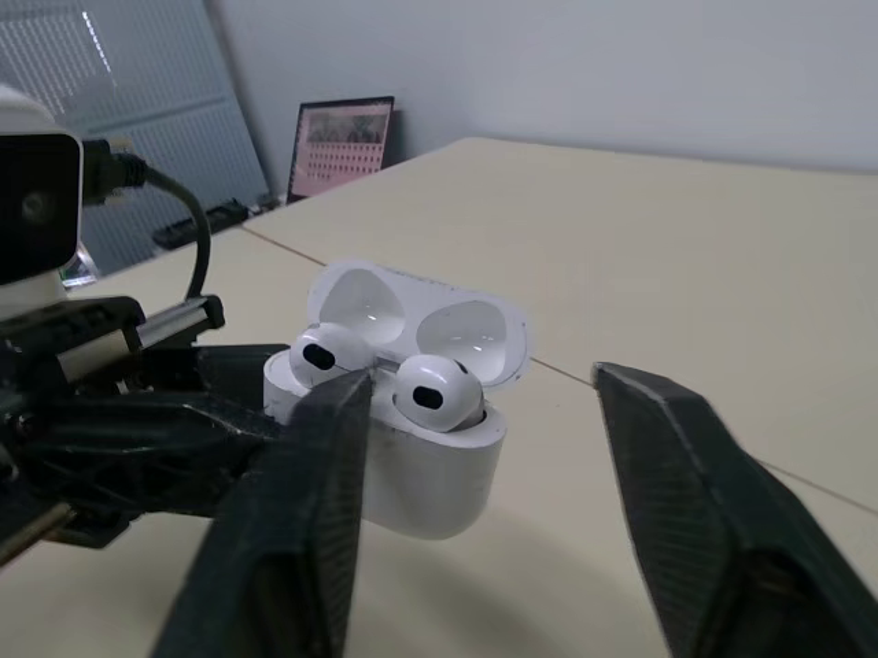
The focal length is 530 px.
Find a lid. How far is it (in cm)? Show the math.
Pixel: (406, 314)
Edge pixels: (310, 288), (528, 354)
Apparent span = sqrt((528 - 310)^2 + (354 - 288)^2) = 228 px
Actual span ≈ 5.1 cm
Distance from the camera = focal length * actual span / apparent span = 530 * 5.1 / 228 = 11.9 cm
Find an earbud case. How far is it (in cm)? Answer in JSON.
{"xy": [428, 479], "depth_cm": 10.3}
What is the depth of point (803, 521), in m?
0.062
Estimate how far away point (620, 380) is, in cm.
9.4
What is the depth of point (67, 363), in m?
0.129
